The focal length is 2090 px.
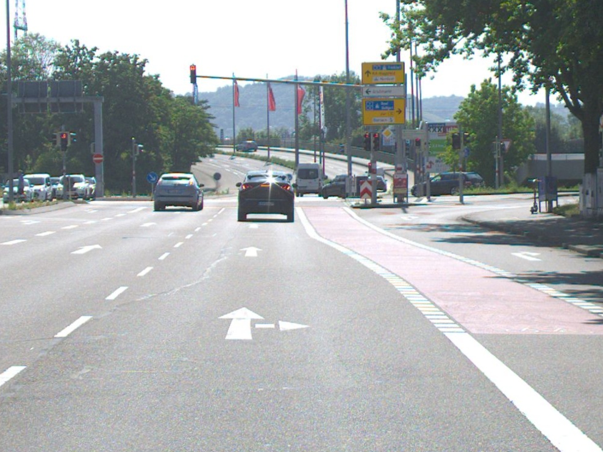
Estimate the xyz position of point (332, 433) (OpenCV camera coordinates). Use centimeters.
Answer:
(18, 121, 1227)

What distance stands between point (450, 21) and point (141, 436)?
56692mm

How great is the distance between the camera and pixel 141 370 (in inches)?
633

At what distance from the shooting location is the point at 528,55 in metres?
62.9

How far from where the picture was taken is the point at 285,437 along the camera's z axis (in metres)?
12.1

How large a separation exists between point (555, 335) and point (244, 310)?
4.39 m

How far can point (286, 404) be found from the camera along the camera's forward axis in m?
13.8

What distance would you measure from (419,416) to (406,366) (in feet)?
11.3

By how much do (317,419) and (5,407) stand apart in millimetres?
2115

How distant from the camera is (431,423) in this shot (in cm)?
1268

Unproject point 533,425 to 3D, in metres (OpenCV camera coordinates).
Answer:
(1.40, 1.20, 12.60)

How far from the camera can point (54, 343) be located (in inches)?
726

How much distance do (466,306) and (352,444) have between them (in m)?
13.2

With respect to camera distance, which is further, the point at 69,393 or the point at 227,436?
the point at 69,393

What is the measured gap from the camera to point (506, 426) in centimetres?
1263

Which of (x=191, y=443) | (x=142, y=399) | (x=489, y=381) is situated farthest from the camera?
(x=489, y=381)

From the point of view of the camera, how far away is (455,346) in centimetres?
1870

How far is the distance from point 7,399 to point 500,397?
3330 mm

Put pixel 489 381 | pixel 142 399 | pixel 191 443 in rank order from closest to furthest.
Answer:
1. pixel 191 443
2. pixel 142 399
3. pixel 489 381

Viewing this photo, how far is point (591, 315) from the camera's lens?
23.4 metres

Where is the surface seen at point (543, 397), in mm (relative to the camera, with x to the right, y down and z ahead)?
(1654, 1167, 14261)

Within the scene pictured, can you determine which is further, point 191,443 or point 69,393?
point 69,393
